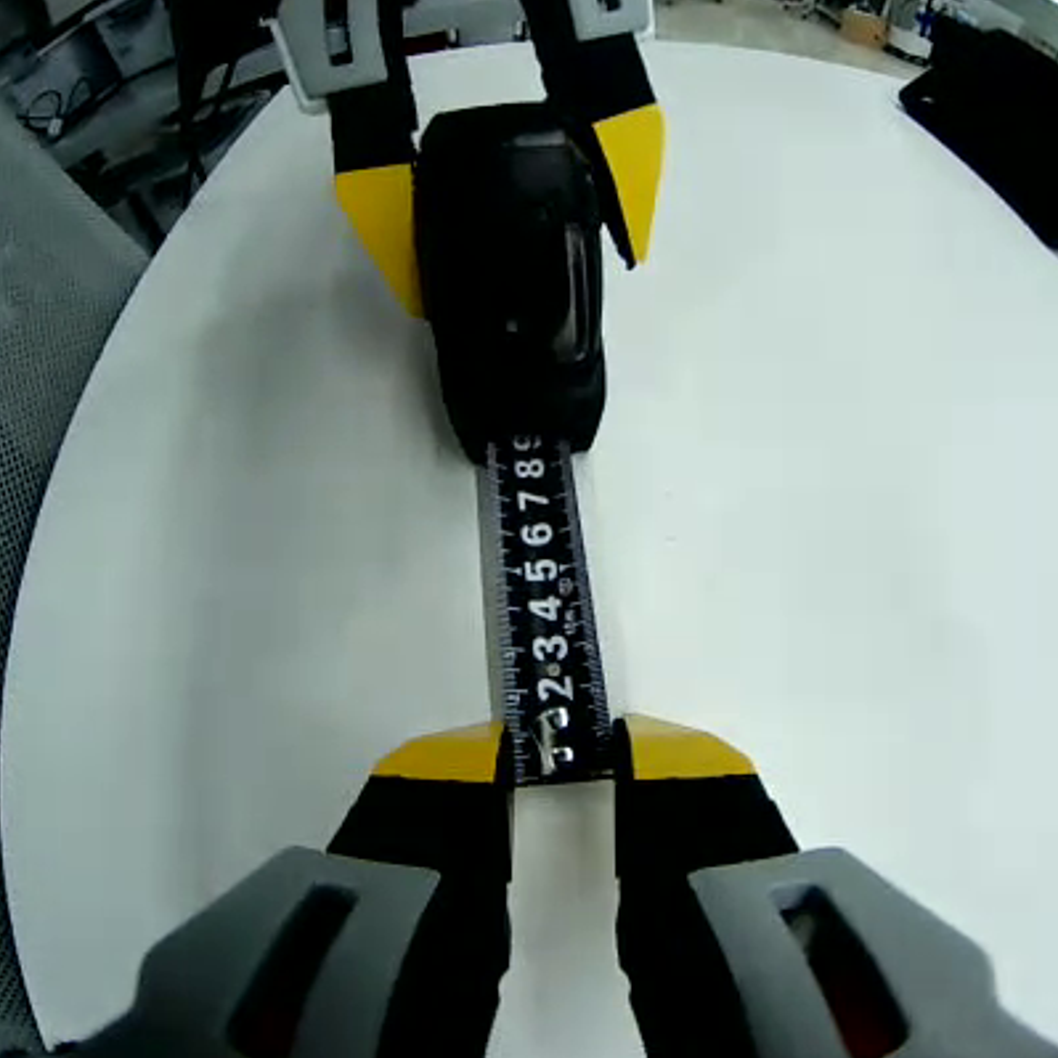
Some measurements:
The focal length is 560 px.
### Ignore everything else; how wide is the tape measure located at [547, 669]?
~2.4 cm

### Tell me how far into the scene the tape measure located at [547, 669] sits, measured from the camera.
~12.4 cm

